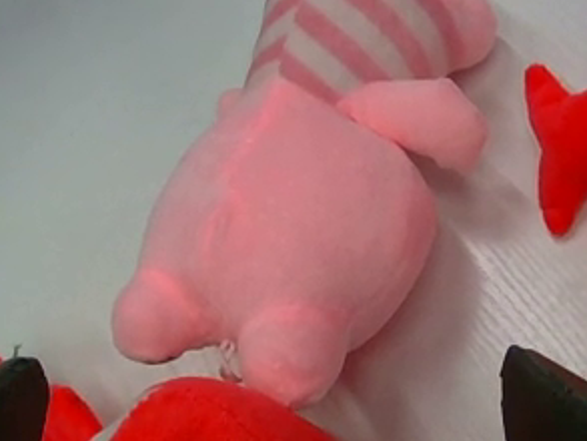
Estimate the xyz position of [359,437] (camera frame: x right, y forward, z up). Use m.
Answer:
(0.026, 0.303, -0.084)

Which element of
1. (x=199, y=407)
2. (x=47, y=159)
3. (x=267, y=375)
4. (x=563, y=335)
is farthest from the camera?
(x=47, y=159)

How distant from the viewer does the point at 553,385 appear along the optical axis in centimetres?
11.8

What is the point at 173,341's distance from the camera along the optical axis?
292 millimetres

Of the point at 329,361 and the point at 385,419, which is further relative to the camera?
the point at 385,419

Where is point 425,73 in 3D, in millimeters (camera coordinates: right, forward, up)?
(51, 311, 57)

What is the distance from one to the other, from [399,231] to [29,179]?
0.841ft

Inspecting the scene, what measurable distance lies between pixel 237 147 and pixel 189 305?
0.198 ft

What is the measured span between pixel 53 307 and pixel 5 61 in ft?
0.615

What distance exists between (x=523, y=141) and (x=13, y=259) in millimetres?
272

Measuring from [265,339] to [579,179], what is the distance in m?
0.130

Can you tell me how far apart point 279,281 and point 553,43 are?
6.57 inches

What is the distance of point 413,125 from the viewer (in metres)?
0.292

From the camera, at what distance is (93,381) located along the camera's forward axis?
371mm

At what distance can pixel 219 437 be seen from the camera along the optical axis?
0.227 metres

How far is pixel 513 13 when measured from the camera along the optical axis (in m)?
0.355

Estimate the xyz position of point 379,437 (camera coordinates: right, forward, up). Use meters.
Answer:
(0.033, 0.300, -0.084)

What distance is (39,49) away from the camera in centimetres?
49.4

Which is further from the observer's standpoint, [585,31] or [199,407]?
[585,31]

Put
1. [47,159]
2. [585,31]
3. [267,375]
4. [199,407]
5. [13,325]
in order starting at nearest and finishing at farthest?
[199,407] < [267,375] < [585,31] < [13,325] < [47,159]

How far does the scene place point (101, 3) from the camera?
485 millimetres

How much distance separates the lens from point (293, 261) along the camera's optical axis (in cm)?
26.7

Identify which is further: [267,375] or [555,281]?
[555,281]
